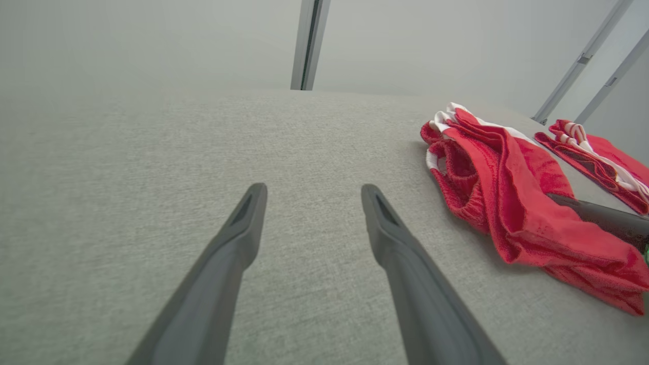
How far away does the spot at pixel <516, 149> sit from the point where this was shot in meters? about 0.197 metres
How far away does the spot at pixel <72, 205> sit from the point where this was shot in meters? about 0.145 metres
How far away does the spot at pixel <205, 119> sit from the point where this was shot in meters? about 0.243 metres
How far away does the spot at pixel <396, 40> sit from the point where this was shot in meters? about 0.672 metres
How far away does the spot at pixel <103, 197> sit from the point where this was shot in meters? about 0.153 metres
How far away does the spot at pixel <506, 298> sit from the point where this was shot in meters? about 0.161 metres
